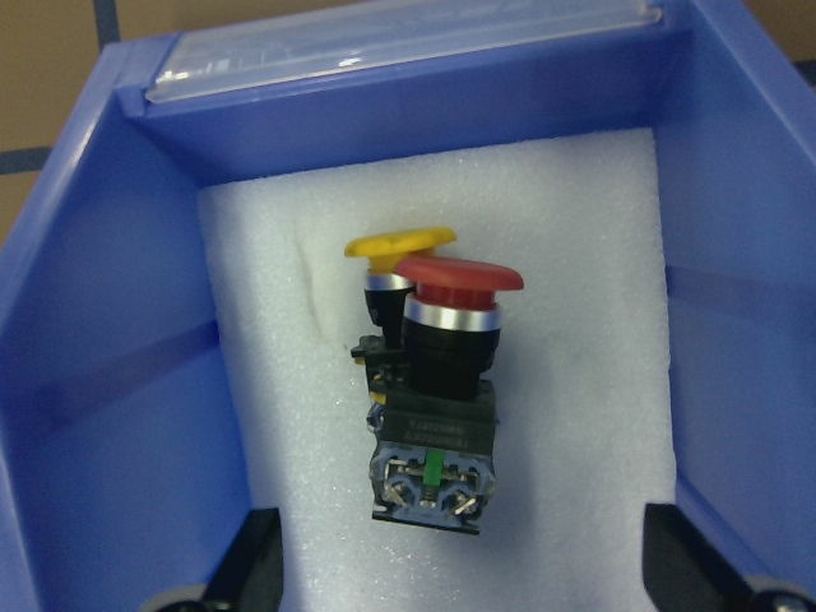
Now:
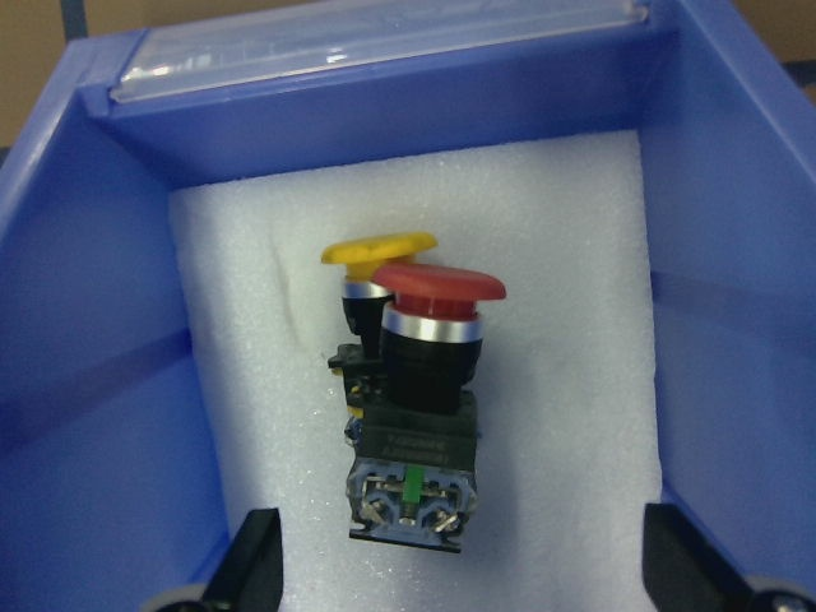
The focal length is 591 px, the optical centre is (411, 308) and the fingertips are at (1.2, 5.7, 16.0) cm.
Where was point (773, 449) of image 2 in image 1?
[784, 437]
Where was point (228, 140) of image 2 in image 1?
[256, 140]
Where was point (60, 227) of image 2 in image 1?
[98, 222]
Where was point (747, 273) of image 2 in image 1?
[759, 265]
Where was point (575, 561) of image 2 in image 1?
[590, 550]
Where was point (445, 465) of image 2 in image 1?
[464, 450]
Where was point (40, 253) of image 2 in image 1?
[79, 246]
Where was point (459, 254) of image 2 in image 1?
[478, 248]
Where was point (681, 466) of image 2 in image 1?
[695, 456]
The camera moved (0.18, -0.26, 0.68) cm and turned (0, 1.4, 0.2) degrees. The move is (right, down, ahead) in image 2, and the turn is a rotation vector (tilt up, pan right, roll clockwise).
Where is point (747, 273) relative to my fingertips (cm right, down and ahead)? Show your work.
In image 1: (759, 265)
Lens distortion: small
With the camera's turn undone = (759, 265) rotated by (0, -1.4, -0.2) degrees = (740, 264)
Disparity in y = 264 − 273 = -9 px, too small to triangulate
Depth ≈ 14.8 cm
Right of the camera = (x − centre x) × depth ÷ focal length = (747 − 411) × 14.8 ÷ 591 = 8.4 cm
Down from the camera = (y − centre y) × depth ÷ focal length = (273 − 308) × 14.8 ÷ 591 = -0.9 cm
Offset = (right, down, depth) − fingertips = (8.4, -0.9, 14.8) − (1.2, 5.7, 16.0) = (7.2, -6.6, -1.2) cm
If I closed now, would that point be between the fingertips? no
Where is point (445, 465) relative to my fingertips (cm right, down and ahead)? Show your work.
In image 1: (464, 450)
Lens distortion: small, but there's too little parallax to triangulate reliably
Depth ≈ 16.5 cm
Right of the camera = (x − centre x) × depth ÷ focal length = (445 − 411) × 16.5 ÷ 591 = 0.9 cm
Down from the camera = (y − centre y) × depth ÷ focal length = (465 − 308) × 16.5 ÷ 591 = 4.4 cm
Offset = (right, down, depth) − fingertips = (0.9, 4.4, 16.5) − (1.2, 5.7, 16.0) = (-0.3, -1.3, 0.5) cm
If I closed now, would that point be between the fingertips? maybe
